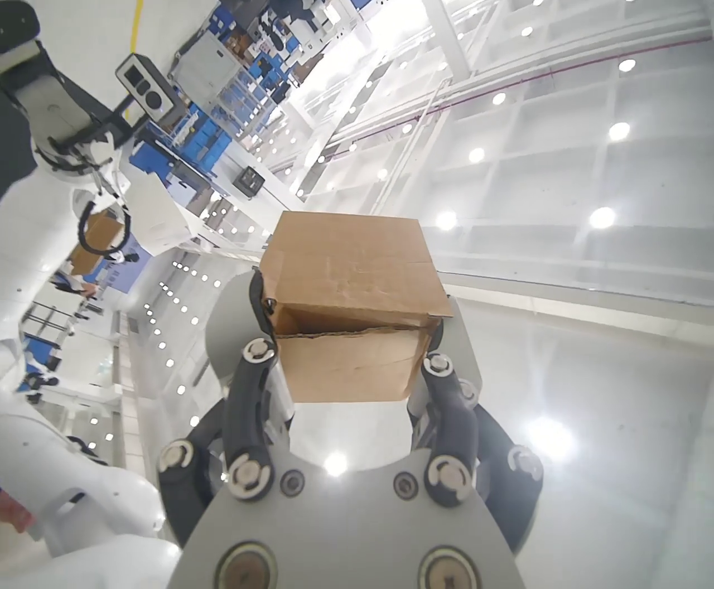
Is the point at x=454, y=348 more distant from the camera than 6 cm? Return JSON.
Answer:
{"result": true}
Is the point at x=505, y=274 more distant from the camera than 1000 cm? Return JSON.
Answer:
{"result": false}
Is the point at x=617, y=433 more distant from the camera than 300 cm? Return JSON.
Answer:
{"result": true}
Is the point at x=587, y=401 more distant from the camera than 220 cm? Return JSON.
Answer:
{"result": true}
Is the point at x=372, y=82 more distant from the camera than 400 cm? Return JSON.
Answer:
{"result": true}
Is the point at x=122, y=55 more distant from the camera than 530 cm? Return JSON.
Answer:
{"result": false}
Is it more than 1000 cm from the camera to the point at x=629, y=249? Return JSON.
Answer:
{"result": false}
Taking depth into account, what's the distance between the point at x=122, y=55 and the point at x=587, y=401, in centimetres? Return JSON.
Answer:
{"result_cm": 889}
